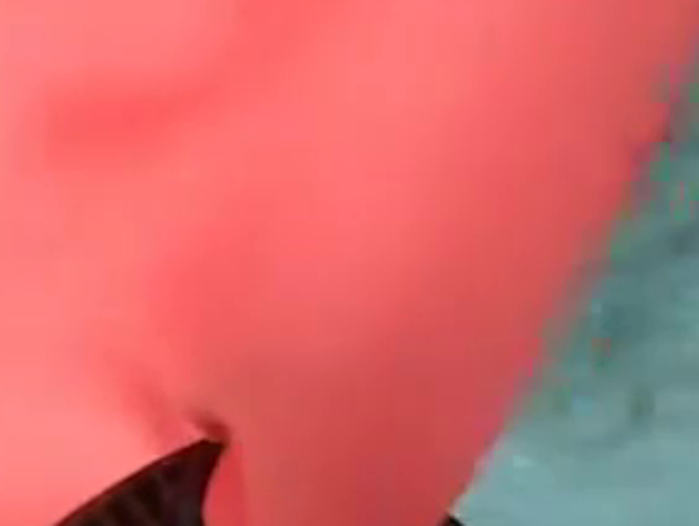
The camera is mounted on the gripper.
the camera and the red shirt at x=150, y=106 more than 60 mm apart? Yes
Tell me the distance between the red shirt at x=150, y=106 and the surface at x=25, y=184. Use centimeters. Best guess: 2.1 cm.
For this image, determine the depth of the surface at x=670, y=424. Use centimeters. I'd estimate 15.9 cm.
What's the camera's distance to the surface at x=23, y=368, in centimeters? Depth: 15.3 cm.
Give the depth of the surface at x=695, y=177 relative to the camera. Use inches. Close to 5.5 in.
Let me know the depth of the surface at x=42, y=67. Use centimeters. Roughly 13.4 cm.
